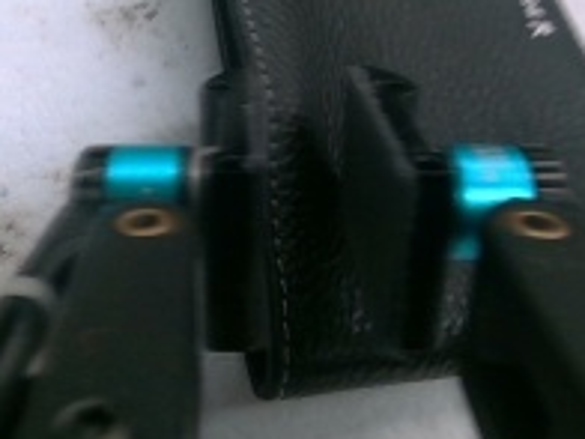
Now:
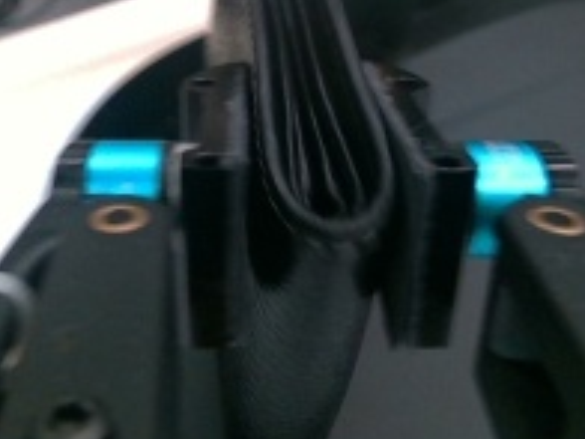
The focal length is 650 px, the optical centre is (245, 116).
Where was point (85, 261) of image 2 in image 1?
on the gripper
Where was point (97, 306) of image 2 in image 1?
on the gripper
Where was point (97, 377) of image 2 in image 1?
on the gripper
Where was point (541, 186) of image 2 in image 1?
on the gripper
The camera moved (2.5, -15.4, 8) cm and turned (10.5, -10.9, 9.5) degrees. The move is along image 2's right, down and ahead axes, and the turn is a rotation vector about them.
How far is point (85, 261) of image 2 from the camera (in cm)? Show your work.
Same point in image 1: it moves with the camera, so can't triangulate
Depth by eye ≈ 6.7 cm
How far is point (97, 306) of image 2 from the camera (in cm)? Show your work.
Same point in image 1: it moves with the camera, so can't triangulate
Depth by eye ≈ 6.0 cm
